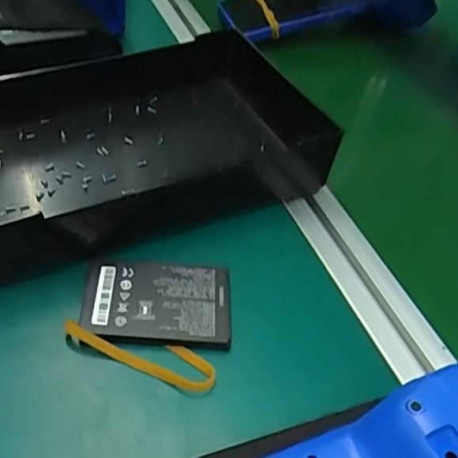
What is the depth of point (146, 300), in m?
0.339
